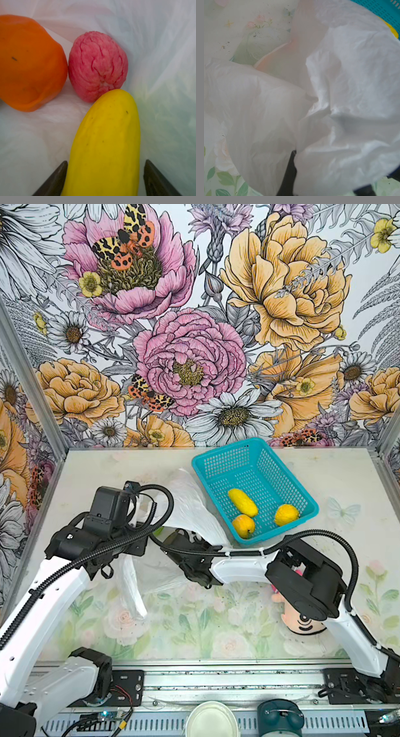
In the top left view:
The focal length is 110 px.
> in the cam frame, jaws up or down toward the orange fruit at [15, 62]
Options: up | down
up
> Which way and how far, on each of its three axes, should the hand travel to reach the yellow oblong fruit at [108, 135]?
Options: 3 mm right, then 39 mm up, then 8 mm back | 3 mm right, then 39 mm down, then 8 mm back
3 mm right, then 39 mm up, then 8 mm back
> From the wrist camera, does the orange fruit at [15, 62] show up left or right of the gripper?
Options: right | left
left
> The bumpy pink-red fruit at [98, 66]: offset from the fingertips, in the hand frame?
Options: 5 mm left, then 72 mm down, then 38 mm forward | 5 mm left, then 72 mm up, then 38 mm forward
5 mm left, then 72 mm up, then 38 mm forward
> Advance the TCP 30 mm along its approach direction: would it remain short of the orange fruit at [15, 62]?
Options: No | Yes
No
